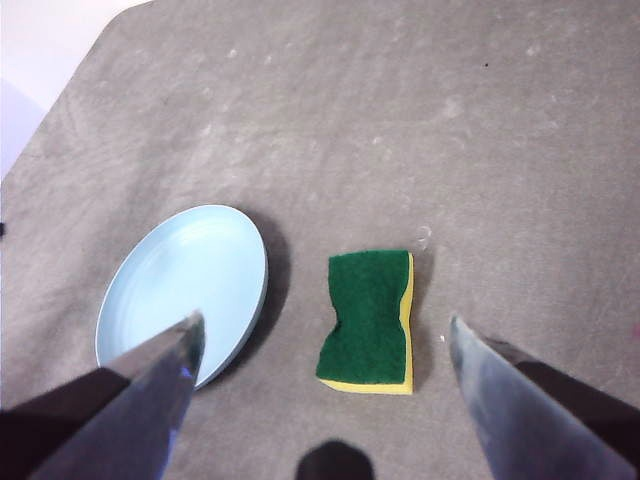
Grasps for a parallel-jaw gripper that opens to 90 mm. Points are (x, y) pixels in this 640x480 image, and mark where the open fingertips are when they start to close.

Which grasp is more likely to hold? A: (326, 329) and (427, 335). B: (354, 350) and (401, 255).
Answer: A

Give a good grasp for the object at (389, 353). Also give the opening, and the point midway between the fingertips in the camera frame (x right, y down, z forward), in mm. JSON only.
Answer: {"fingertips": [[327, 325], [427, 324]], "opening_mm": 83, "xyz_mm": [36, 67, 349]}

